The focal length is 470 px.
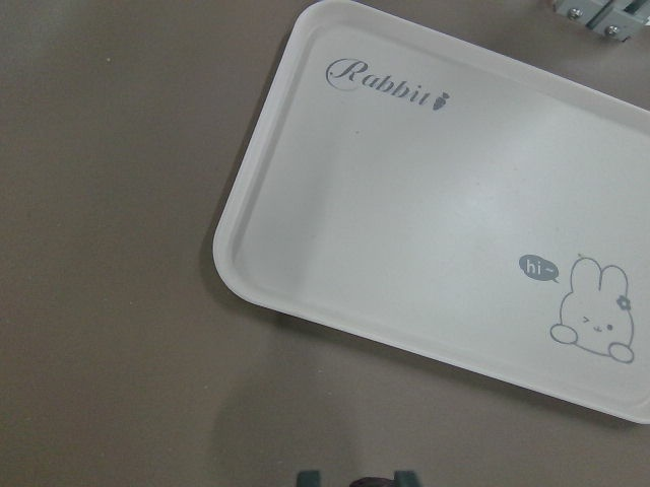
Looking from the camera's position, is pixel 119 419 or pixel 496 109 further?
pixel 496 109

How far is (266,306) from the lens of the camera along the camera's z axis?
0.269 metres

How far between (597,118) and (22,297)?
40.0 cm

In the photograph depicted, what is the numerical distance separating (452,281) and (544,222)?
3.22 inches

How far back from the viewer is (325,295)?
0.284 m

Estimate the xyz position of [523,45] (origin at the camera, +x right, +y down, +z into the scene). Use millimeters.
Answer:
(150, -153, 358)

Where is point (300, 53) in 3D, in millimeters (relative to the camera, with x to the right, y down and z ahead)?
(-17, -132, 322)

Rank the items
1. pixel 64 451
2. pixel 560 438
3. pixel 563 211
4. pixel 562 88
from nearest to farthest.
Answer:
pixel 64 451
pixel 560 438
pixel 563 211
pixel 562 88

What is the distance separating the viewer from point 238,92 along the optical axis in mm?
311

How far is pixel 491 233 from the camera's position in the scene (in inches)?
12.31

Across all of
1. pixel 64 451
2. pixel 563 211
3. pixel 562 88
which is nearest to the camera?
pixel 64 451

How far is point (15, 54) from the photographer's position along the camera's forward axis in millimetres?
293

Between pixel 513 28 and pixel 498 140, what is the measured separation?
0.323 ft

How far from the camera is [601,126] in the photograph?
350mm

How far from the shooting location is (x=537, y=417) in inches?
11.30

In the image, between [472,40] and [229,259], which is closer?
[229,259]

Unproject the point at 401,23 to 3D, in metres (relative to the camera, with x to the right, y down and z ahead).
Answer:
(0.054, -0.158, 0.335)

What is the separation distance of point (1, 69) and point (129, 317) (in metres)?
0.176

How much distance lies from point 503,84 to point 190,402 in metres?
0.301

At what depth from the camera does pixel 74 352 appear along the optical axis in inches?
10.05

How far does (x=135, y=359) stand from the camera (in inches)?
10.21

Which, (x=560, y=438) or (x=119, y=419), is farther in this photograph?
(x=560, y=438)

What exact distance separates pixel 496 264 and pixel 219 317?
178 millimetres
